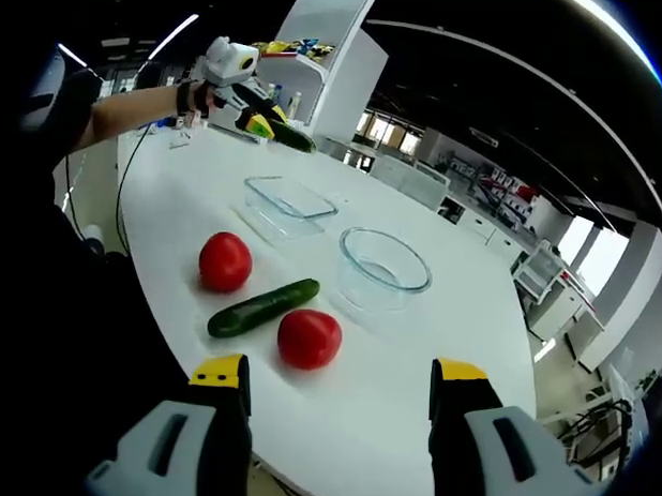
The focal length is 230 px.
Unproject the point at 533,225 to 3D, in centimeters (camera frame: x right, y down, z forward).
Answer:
(617.5, -72.9, 479.8)

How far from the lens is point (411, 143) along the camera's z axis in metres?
5.949

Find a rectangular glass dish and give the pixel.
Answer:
(287,199)

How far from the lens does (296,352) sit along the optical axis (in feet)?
0.658

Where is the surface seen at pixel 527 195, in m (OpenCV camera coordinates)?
(5.789, -1.608, 4.670)

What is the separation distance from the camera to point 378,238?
428mm

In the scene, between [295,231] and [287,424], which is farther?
[295,231]

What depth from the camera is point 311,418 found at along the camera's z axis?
0.174 meters

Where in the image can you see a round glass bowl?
[385, 270]

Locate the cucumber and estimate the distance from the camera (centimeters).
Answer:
[295,137], 31.2 centimeters

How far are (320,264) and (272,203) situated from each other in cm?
14.3

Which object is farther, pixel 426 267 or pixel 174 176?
pixel 174 176

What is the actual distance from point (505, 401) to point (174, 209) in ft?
2.323

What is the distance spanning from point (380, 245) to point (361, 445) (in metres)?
0.348

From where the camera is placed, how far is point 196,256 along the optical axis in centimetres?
30.0

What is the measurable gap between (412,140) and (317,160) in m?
6.050

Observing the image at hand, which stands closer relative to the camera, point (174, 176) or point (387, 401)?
point (387, 401)

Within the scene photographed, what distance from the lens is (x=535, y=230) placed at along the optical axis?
15.781ft

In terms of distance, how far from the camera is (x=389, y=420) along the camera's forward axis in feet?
0.619

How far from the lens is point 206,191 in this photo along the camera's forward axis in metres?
0.473
